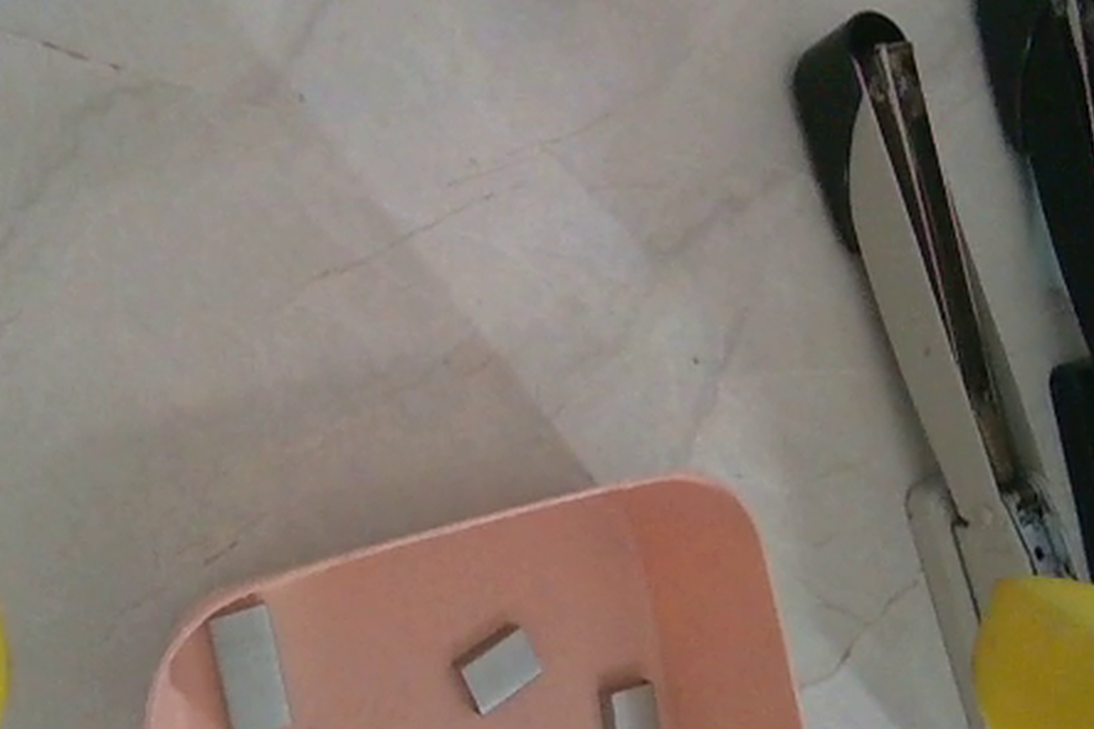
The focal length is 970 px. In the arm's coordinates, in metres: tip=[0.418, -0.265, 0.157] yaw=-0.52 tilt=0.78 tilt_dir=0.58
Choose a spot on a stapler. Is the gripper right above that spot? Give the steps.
Stapler: pixel (934, 317)
Going straight down, the gripper lands at: (236, 552)
Offset right in the picture ≈ 0.182 m
Offset up in the picture ≈ 0.059 m
Picture right, in the arm's axes = (cos(yaw), sin(yaw)) = (cos(-0.52), sin(-0.52)) = (0.868, -0.497)
Picture up, in the arm's axes = (-sin(yaw), cos(yaw)) = (0.497, 0.868)
Move = offset right × picture right + offset up × picture up = 0.182 × (0.868, -0.497) + 0.059 × (0.497, 0.868) = (0.187, -0.039) m
Target = tip + move = (0.418, -0.265) + (0.187, -0.039) = (0.605, -0.304) m
Length of the move = √(0.187² + (-0.039)²) = 0.191 m
Lined up (within 0.02 m)? 0.191 ≥ 0.02, so no
